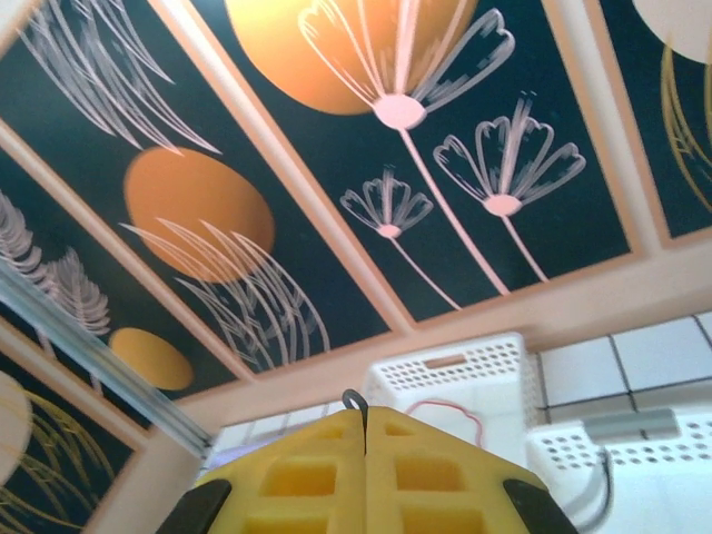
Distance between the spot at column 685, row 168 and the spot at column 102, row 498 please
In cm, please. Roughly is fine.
105 cm

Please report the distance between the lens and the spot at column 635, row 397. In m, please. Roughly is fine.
Maybe 0.52 m.

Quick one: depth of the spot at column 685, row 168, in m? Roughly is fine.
Around 0.48 m.

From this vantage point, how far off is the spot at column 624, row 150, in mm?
Roughly 477 mm from the viewpoint.

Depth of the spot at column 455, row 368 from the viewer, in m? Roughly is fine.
0.66 m from the camera.

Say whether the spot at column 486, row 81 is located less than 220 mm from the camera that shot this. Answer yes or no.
No.

